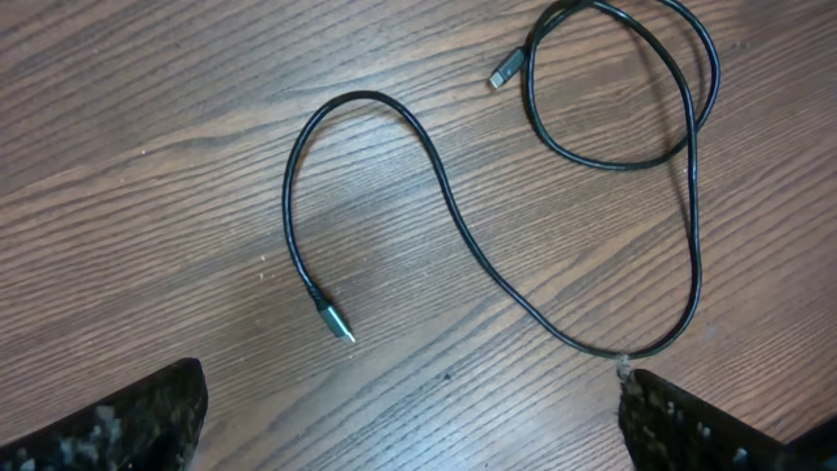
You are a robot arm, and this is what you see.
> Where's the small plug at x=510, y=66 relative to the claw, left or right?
Right, I think.
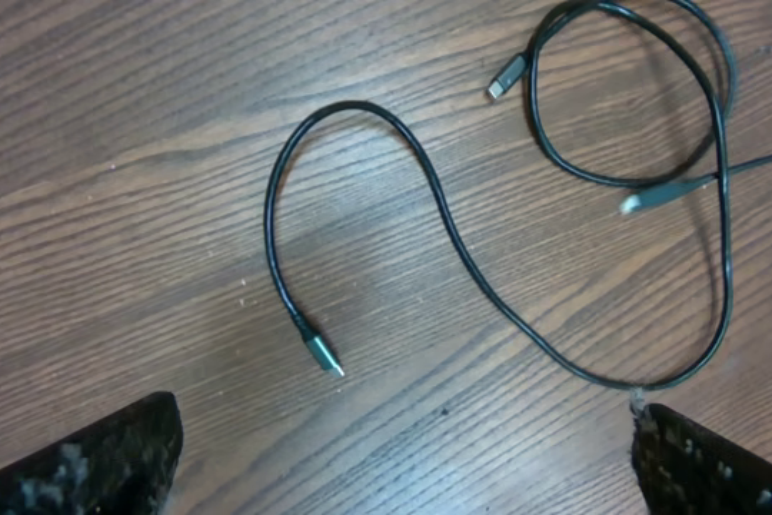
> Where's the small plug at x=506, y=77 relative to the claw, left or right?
Right, I think.
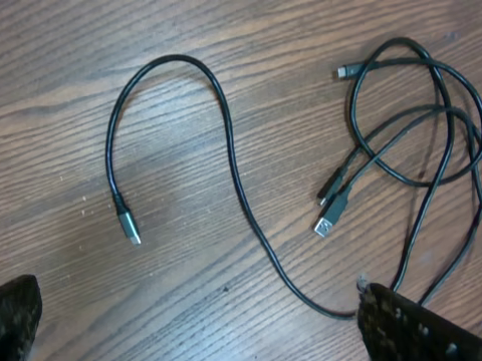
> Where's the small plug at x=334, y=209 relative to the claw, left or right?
Right, I think.
